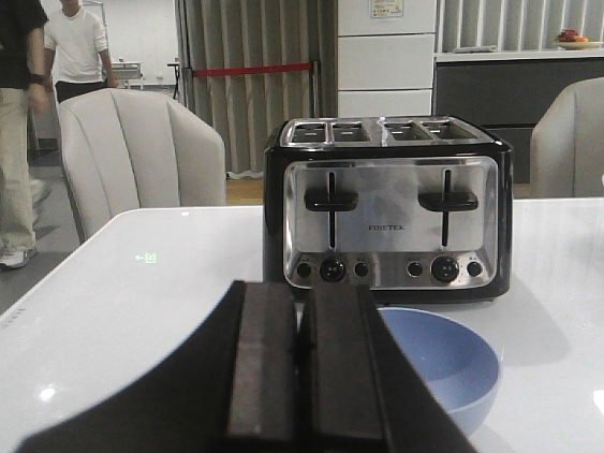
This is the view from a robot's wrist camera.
[request] Find the depth of the surface at (x=350, y=224).
[reply] approximately 53.9 centimeters
[request] Find the depth of the surface at (x=322, y=427).
[reply] approximately 7.3 centimeters
[request] Find the depth of the surface at (x=399, y=163).
[reply] approximately 51.7 centimeters
[request] Find the depth of the surface at (x=502, y=291).
[reply] approximately 55.6 centimeters
